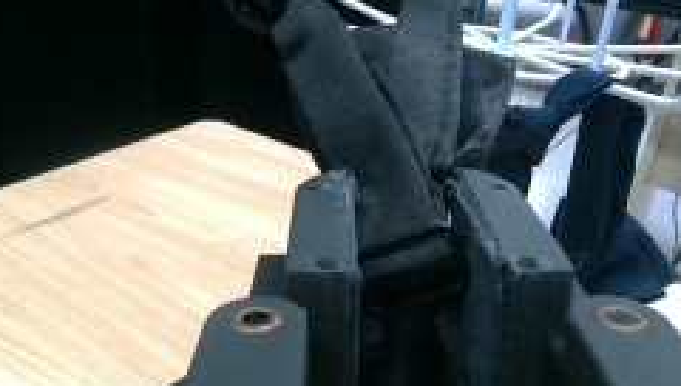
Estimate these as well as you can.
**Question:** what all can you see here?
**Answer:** there's a dark gripper holding black fabric, a wood-look table, a white wire rack and some dark navy cloth.

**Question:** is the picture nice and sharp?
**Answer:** no, it's rather soft and blurry.

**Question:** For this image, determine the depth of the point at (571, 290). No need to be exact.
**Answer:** Around 8 cm

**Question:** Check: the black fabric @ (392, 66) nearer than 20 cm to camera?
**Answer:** Yes

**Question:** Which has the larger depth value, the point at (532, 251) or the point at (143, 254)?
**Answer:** The point at (143, 254)

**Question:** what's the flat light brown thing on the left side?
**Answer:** a wooden tabletop

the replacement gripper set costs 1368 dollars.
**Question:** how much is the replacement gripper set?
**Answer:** it costs 1368 dollars.

